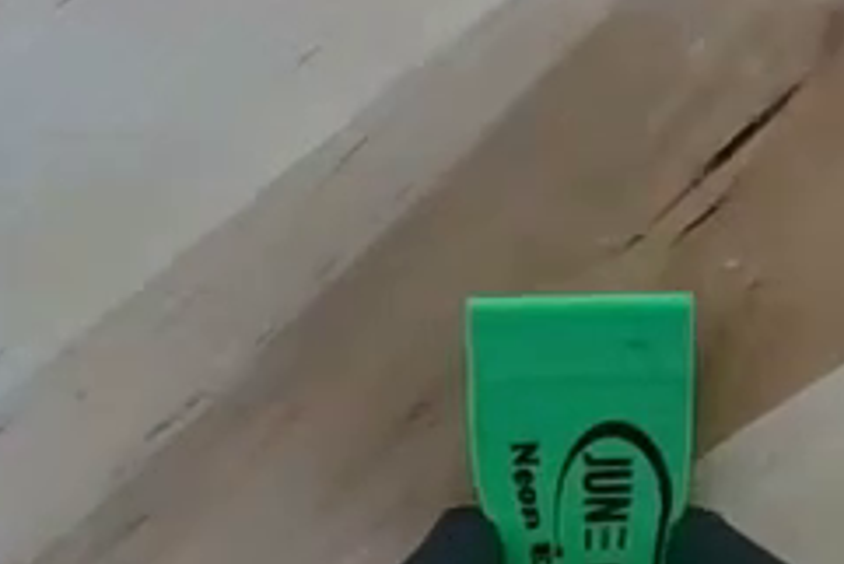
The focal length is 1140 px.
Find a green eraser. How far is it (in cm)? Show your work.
Pixel: (583, 488)
Endpoints: (492, 528), (674, 528)
Size in pixels = 674 - 492 = 182 px
Real size ≈ 1.6 cm
Distance from the camera = focal length × real size / size in pixels = 1140 × 1.6 / 182 = 10.0 cm
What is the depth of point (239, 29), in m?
0.09
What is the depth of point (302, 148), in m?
0.09
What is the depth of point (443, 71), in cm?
9.2
